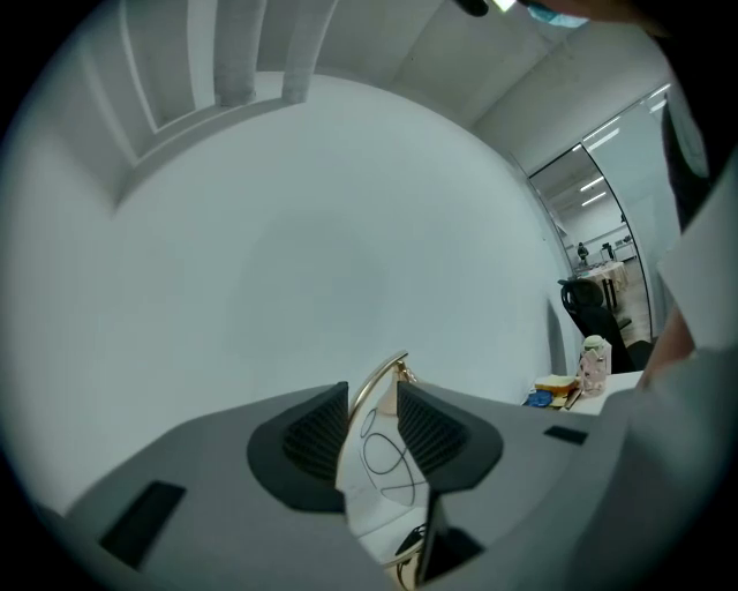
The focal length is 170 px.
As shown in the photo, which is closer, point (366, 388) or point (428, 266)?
point (366, 388)

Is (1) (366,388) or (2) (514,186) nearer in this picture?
(1) (366,388)

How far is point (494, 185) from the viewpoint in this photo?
81.2 cm

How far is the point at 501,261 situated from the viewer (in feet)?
1.869

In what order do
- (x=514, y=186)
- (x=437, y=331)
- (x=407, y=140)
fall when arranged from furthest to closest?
(x=514, y=186)
(x=407, y=140)
(x=437, y=331)

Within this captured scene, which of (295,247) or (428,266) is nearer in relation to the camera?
(295,247)

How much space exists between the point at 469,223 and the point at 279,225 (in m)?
0.591

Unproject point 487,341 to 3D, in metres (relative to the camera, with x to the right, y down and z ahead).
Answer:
(0.333, 0.132, 0.431)

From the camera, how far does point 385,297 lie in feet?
1.116

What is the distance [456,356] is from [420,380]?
117mm

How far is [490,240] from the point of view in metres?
0.574

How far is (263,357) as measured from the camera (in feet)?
0.769

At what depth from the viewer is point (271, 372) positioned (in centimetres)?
23.4

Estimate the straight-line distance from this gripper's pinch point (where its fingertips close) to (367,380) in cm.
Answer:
20.3

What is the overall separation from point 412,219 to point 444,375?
1.268 ft

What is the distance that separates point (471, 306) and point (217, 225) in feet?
1.982

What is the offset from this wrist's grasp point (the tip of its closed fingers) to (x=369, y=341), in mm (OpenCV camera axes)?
(-8, 30, 196)

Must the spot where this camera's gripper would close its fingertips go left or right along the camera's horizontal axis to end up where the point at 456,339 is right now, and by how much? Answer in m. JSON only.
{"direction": "right", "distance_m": 0.198}

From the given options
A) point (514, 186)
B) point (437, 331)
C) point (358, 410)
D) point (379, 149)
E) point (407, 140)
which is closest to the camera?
point (358, 410)

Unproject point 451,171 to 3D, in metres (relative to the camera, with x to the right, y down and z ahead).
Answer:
(0.348, -0.527, 0.612)

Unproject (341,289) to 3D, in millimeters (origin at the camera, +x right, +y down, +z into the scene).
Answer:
(-50, -10, 310)

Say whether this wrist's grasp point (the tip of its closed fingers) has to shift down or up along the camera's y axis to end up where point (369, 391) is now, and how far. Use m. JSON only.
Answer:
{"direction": "down", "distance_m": 0.119}

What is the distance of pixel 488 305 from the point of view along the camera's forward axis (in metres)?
0.468

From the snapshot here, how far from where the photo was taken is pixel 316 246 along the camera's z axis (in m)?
0.310

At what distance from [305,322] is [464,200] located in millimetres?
692

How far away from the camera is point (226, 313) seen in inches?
8.90

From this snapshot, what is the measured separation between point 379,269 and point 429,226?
0.218 m
